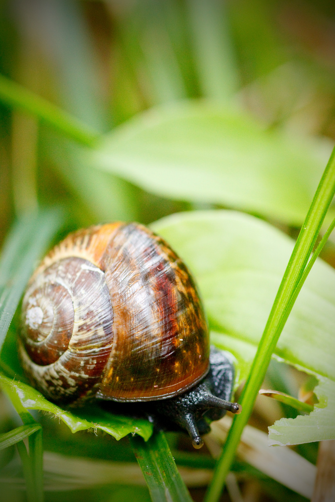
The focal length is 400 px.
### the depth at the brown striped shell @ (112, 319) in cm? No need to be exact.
4

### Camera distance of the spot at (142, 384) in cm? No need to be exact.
4

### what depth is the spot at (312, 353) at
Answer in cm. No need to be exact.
4

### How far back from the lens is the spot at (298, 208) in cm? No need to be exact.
6

